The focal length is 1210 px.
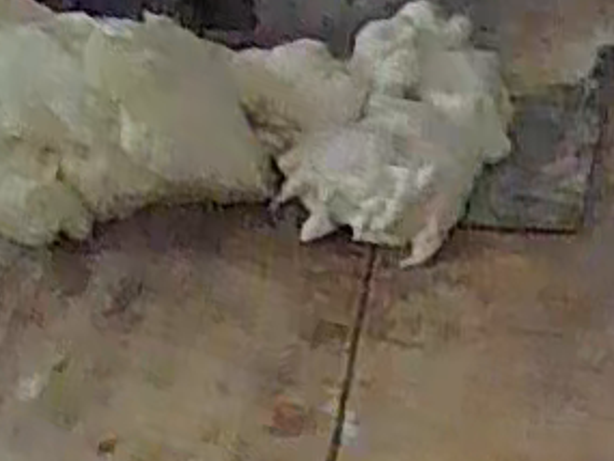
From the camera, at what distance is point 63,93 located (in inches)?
39.54

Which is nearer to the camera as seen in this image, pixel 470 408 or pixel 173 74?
pixel 470 408

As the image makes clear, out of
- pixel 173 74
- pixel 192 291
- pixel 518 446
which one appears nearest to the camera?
pixel 518 446

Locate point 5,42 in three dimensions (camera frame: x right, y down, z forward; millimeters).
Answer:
(-253, -159, 1046)

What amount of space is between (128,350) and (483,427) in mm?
252

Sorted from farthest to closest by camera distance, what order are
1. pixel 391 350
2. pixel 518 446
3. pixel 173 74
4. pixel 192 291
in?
pixel 173 74, pixel 192 291, pixel 391 350, pixel 518 446

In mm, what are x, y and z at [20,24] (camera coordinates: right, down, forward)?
(-241, -174, 1050)

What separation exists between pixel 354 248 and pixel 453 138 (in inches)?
4.57

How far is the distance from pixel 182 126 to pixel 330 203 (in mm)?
164

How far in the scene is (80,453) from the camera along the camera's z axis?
0.752 meters

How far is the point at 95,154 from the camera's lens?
0.957 meters

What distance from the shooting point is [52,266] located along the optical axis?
911mm

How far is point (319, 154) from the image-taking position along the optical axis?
36.57 inches

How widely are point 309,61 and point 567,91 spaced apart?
27.8 cm

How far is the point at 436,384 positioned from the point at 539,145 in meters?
0.431

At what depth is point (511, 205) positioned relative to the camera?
0.911 meters

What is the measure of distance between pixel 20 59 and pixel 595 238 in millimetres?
494

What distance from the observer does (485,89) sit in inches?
41.80

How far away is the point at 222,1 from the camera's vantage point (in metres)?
1.310

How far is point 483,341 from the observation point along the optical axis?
31.21 inches

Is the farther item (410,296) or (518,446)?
(410,296)

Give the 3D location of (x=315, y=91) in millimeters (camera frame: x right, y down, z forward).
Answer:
(7, -114, 993)

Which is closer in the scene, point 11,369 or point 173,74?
point 11,369
